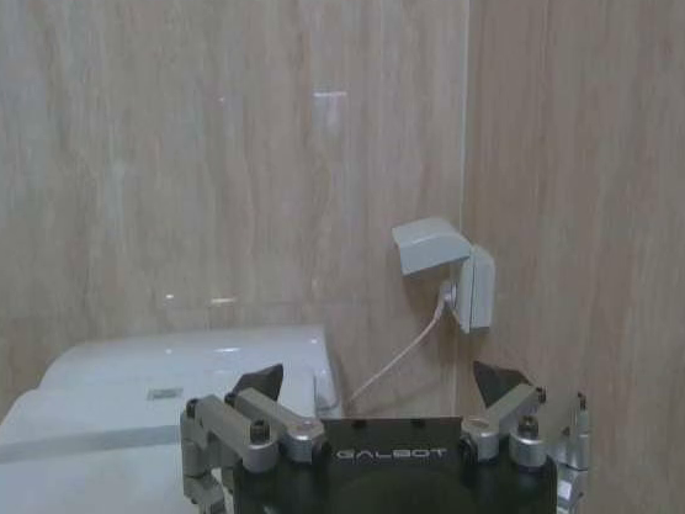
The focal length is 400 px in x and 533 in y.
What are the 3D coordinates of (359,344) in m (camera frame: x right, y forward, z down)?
(0.033, 0.788, 0.129)

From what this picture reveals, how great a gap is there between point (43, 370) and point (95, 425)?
0.36 m

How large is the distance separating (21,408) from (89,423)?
0.10 metres

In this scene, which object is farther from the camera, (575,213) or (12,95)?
(12,95)

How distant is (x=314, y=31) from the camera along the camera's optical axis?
695mm

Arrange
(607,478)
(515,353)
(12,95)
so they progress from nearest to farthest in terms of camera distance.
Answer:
(607,478)
(515,353)
(12,95)

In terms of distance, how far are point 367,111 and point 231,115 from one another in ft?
0.79

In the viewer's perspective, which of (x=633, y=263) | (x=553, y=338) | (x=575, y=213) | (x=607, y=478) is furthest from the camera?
(x=553, y=338)

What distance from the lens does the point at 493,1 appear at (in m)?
0.63

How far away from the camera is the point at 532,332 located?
0.53 meters

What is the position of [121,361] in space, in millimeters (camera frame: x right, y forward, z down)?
(-323, 601, 115)

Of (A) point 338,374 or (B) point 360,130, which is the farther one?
(A) point 338,374

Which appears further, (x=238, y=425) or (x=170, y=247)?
(x=170, y=247)

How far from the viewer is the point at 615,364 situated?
1.256 ft

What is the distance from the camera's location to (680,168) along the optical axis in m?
0.31

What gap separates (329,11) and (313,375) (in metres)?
0.46

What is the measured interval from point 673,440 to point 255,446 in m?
0.36

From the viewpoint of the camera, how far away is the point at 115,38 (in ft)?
2.22

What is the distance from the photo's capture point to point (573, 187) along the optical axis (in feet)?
1.45

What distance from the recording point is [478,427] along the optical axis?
146 mm

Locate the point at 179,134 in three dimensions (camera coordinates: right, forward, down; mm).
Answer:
(-282, 706, -159)

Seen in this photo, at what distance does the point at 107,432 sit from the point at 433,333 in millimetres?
550

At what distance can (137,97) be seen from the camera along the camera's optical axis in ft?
2.27
